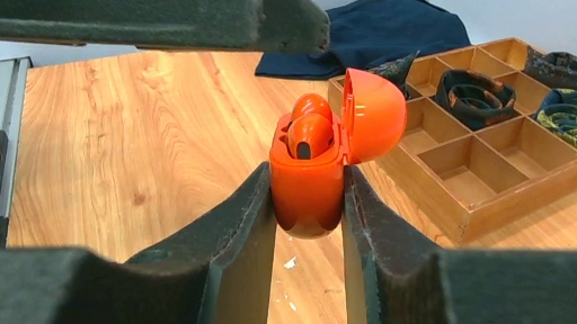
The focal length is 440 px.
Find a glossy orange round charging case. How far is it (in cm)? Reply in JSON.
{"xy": [308, 187], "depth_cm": 11.2}
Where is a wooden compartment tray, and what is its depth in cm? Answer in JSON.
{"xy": [479, 179], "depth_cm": 49.0}
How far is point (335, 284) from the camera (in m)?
0.38
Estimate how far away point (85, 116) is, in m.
0.56
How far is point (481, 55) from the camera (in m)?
0.67
